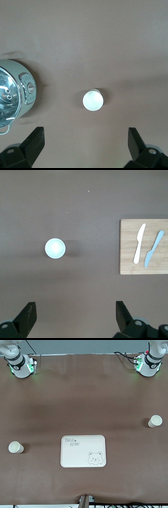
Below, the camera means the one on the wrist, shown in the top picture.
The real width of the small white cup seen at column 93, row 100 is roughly 7.3 centimetres.
